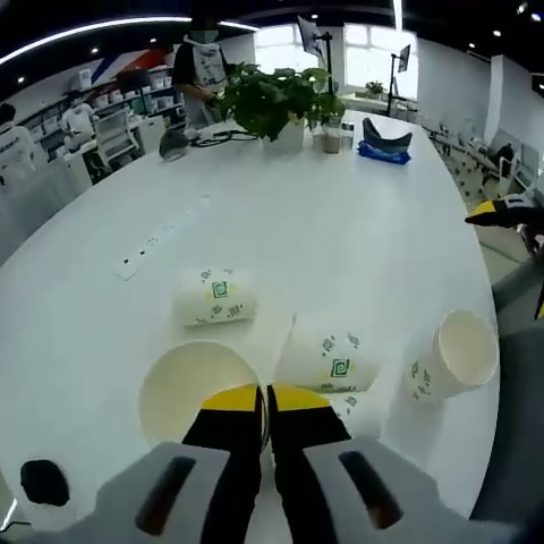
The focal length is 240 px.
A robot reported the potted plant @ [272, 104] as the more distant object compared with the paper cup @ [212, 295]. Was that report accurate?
Yes
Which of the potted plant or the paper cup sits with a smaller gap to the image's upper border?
The potted plant
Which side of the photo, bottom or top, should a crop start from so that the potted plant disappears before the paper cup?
Top
